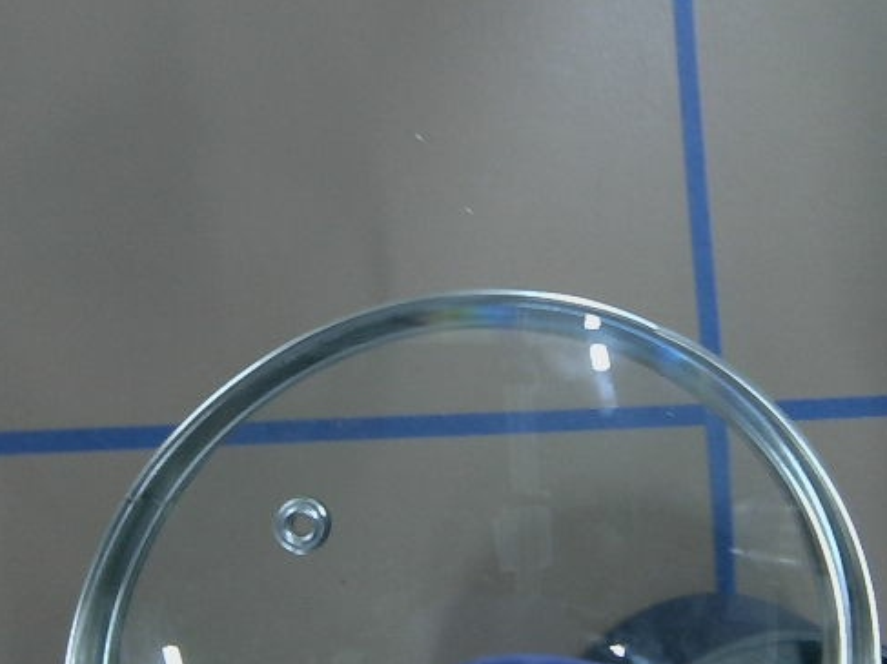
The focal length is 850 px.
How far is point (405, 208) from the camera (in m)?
0.387
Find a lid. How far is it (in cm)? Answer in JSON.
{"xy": [448, 482], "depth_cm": 38.5}
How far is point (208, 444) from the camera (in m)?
0.210
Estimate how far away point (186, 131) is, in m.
0.378
